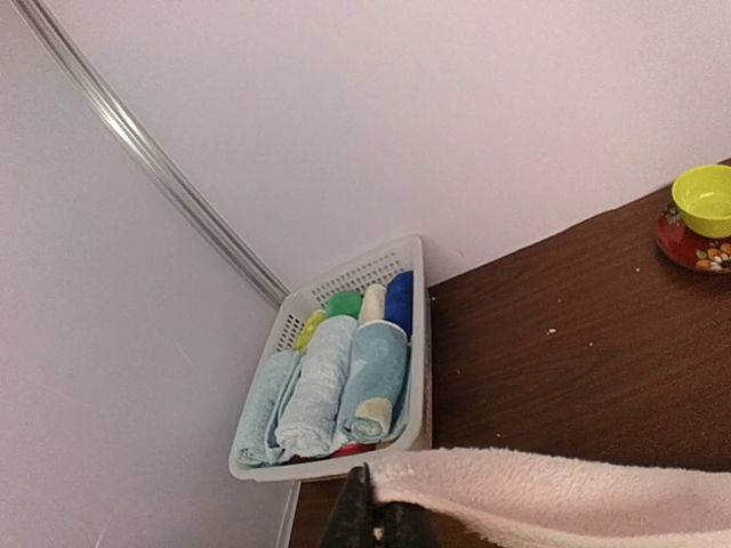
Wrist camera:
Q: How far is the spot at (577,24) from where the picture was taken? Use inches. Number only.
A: 13.8
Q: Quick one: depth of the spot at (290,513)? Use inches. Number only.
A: 17.4
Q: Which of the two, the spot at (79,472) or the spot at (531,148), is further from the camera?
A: spot at (531,148)
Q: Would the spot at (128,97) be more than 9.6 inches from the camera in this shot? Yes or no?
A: Yes
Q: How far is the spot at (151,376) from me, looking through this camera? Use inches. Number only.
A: 16.1
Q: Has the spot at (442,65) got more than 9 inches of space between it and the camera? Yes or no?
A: Yes
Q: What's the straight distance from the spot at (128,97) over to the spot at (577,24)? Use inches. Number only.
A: 24.8
